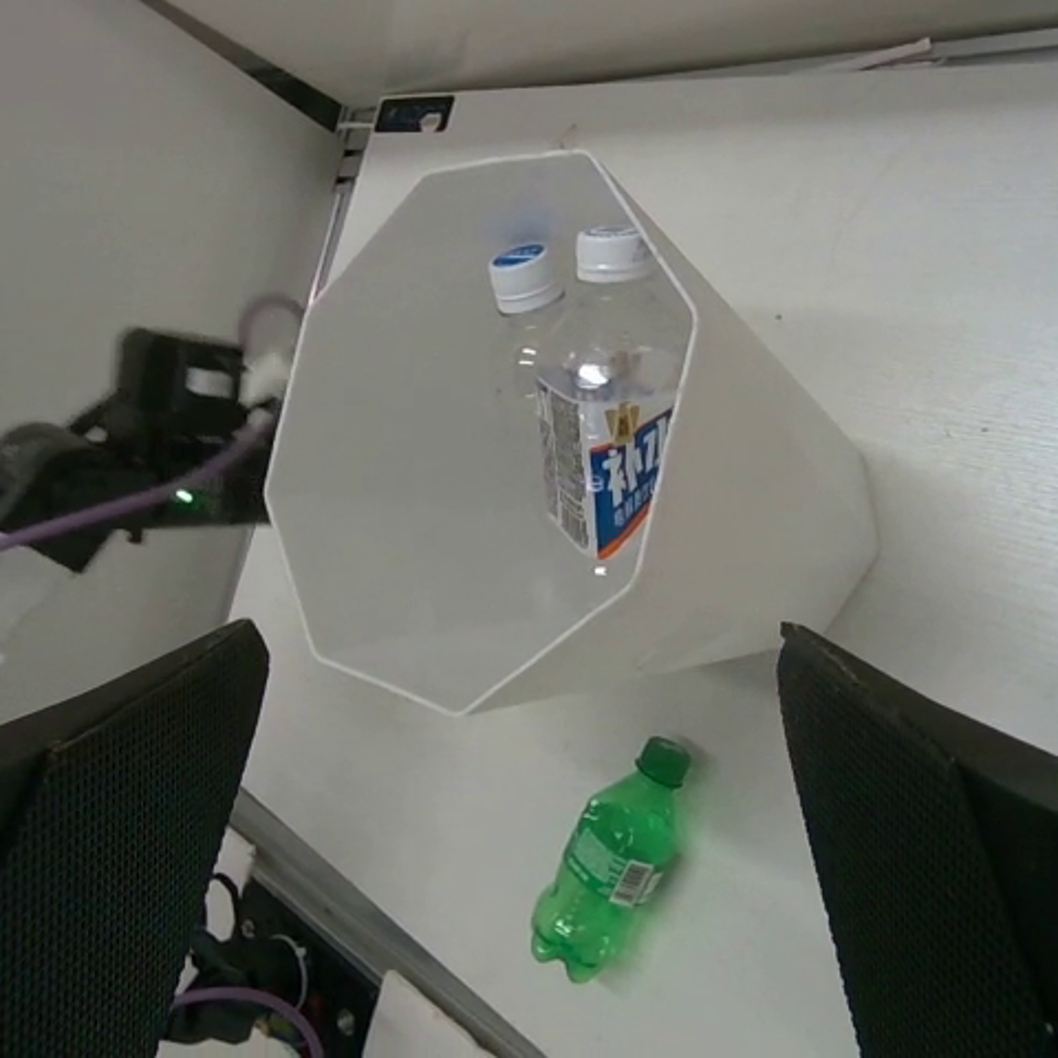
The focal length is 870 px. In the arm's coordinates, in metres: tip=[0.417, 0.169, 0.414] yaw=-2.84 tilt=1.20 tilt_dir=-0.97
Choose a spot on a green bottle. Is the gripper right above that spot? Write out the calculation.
Green bottle: at (622, 849)
Spot straight below the gripper: (997, 700)
Gap right in the picture ≈ -0.205 m
Gap up in the picture ≈ -0.088 m
Picture right, in the arm's axes = (cos(yaw), sin(yaw)) = (cos(-2.84), sin(-2.84)) = (-0.955, -0.297)
Picture up, in the arm's axes = (-sin(yaw), cos(yaw)) = (0.297, -0.955)
Move = gap right × picture right + gap up × picture up = -0.205 × (-0.955, -0.297) + (-0.088) × (0.297, -0.955) = (0.170, 0.145) m
New position = tip + move = (0.417, 0.169) + (0.170, 0.145) = (0.587, 0.314) m
Length of the move = √(0.170² + 0.145²) = 0.223 m
Lined up (within 0.02 m)? 0.223 ≥ 0.02, so no
